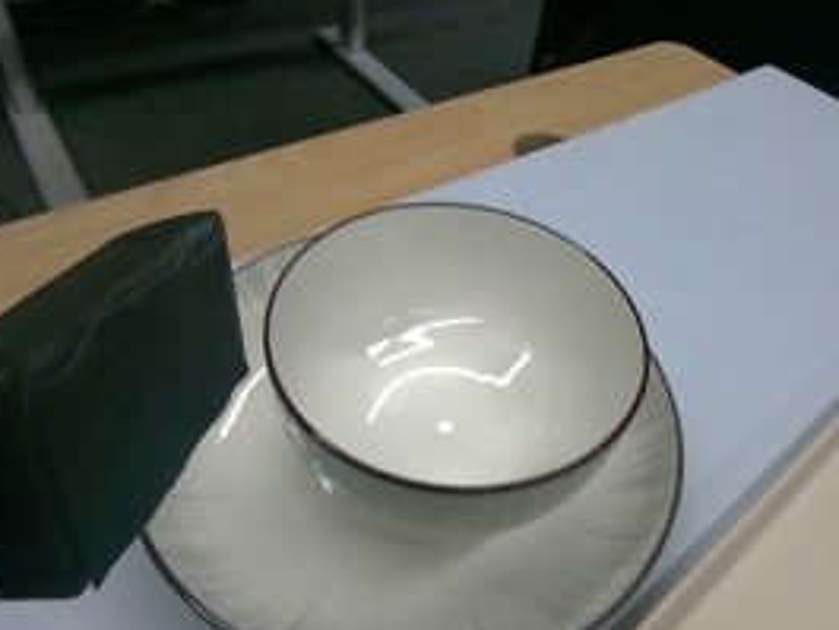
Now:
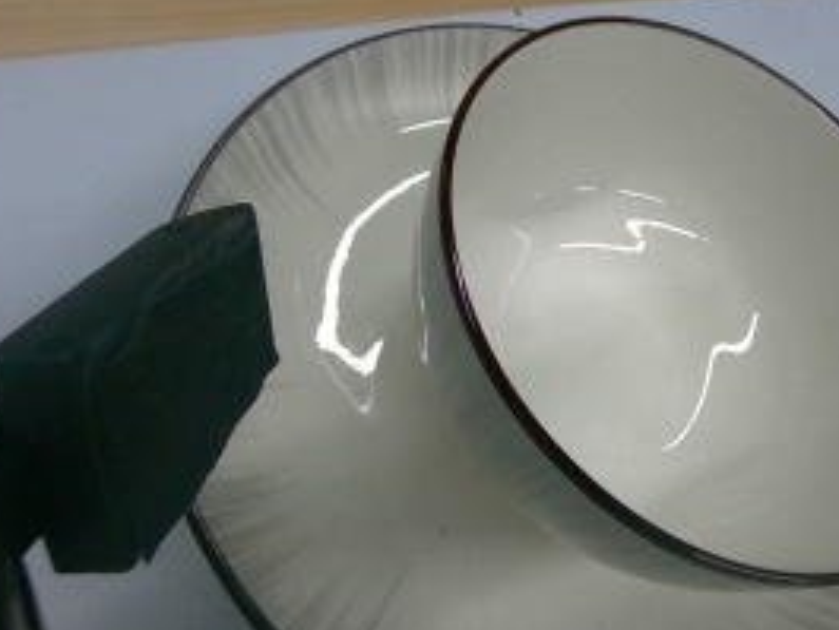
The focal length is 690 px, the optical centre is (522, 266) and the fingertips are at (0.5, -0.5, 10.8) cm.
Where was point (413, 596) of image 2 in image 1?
[328, 606]
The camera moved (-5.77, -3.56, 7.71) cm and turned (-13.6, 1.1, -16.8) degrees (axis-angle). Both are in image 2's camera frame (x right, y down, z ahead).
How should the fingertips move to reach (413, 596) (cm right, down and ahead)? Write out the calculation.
In image 1: (328, 606)
Lens distortion: small
Corrected for the turn = (328, 606) rotated by (13.6, -1.1, 16.8) degrees = (267, 359)
Disparity in y = 359 - 596 = -237 px
Pixels from centre = 359 - 266 = 93 px
Depth = (focal length * move down - pixels from centre * move ahead) / disparity = (690 * (-3.56) - 93 * 7.71) / (-237) = (-2456.4 - 717.03) / (-237) = -3173.43 / (-237) = 13.4 cm
Right of the camera = (x - centre x) * depth / focal length = (413 - 522) * 13.4 / 690 = -2.1 cm
Down from the camera = (y - centre y) * depth / focal length = (596 - 266) * 13.4 / 690 = 6.4 cm
Offset = (right, down, depth) - fingertips = (-2.1, 6.4, 13.4) - (0.5, -0.5, 10.8) = (-2.6, 6.9, 2.6) cm
Between the fingers? no
